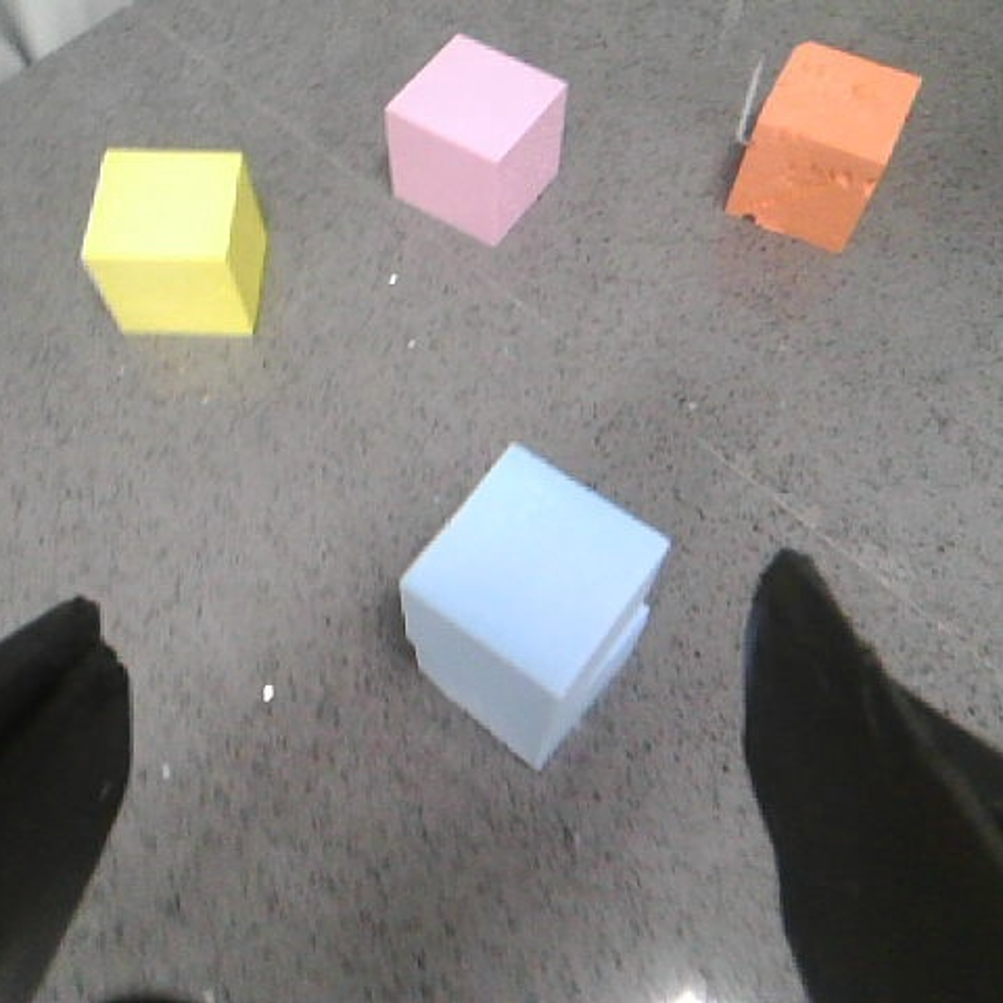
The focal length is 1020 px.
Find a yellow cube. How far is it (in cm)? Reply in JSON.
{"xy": [176, 235], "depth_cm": 43.6}
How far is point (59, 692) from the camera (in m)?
0.09
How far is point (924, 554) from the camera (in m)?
0.43
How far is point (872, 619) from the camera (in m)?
0.42
